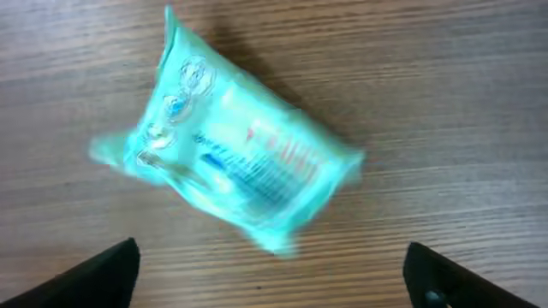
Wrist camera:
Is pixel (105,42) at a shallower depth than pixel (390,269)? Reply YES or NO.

YES

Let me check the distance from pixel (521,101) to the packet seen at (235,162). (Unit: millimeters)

166

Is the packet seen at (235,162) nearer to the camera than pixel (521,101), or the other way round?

packet seen at (235,162)

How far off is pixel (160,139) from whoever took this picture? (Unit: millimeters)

128

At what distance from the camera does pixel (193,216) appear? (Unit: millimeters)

189

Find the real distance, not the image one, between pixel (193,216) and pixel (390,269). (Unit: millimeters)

151

